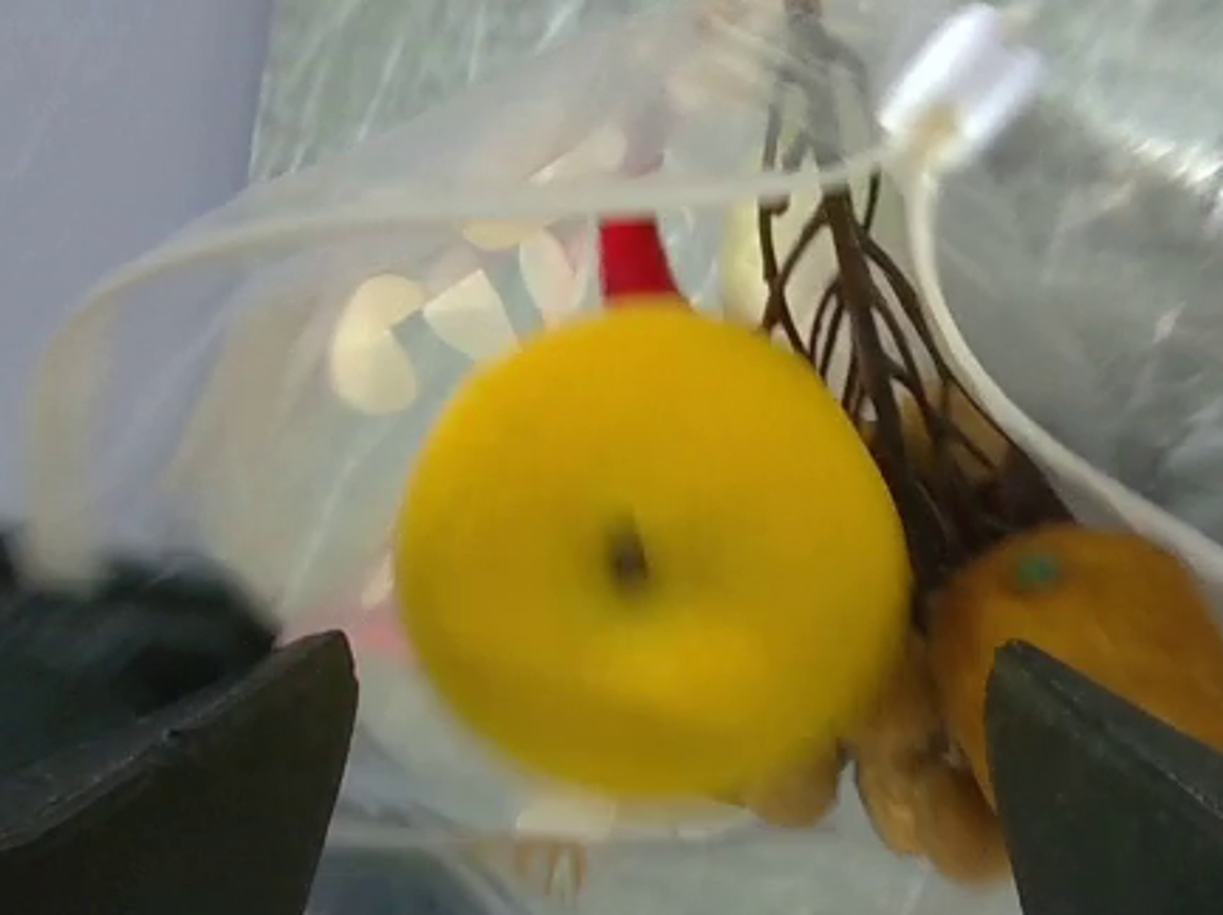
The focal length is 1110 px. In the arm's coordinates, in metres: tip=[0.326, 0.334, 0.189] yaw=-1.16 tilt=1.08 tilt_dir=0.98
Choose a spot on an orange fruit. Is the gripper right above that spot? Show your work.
Orange fruit: at (1108, 602)
Going straight down, the gripper lands at: (740, 653)
Offset right in the picture: about 0.033 m
Offset up in the picture: about 0.006 m
Picture right, in the arm's axes = (cos(yaw), sin(yaw)) = (cos(-1.16), sin(-1.16)) = (0.399, -0.917)
Picture up, in the arm's axes = (-sin(yaw), cos(yaw)) = (0.917, 0.399)
Move = offset right * picture right + offset up * picture up = 0.033 * (0.399, -0.917) + 0.006 * (0.917, 0.399) = (0.019, -0.028) m
New position = tip + move = (0.326, 0.334) + (0.019, -0.028) = (0.345, 0.306) m
Length of the move = sqrt(0.019^2 + (-0.028)^2) = 0.034 m
Lined up (within 0.02 m)? 0.034 >= 0.02, so no
